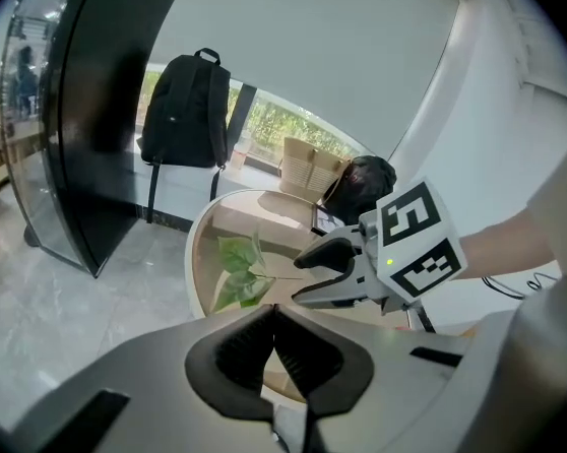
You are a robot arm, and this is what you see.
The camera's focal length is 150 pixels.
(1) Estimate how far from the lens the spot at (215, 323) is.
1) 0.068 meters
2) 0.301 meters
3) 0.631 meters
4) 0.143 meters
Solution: 1) 0.068 meters
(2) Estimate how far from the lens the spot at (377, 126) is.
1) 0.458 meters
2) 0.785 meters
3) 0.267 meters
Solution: 2) 0.785 meters
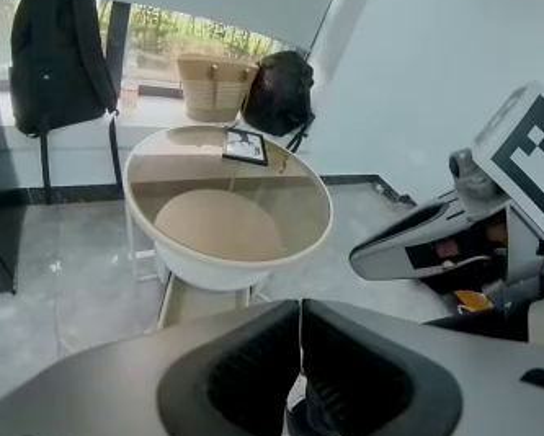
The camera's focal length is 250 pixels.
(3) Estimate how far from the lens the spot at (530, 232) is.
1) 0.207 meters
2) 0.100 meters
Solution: 2) 0.100 meters
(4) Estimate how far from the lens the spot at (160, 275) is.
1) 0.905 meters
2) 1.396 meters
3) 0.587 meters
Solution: 1) 0.905 meters
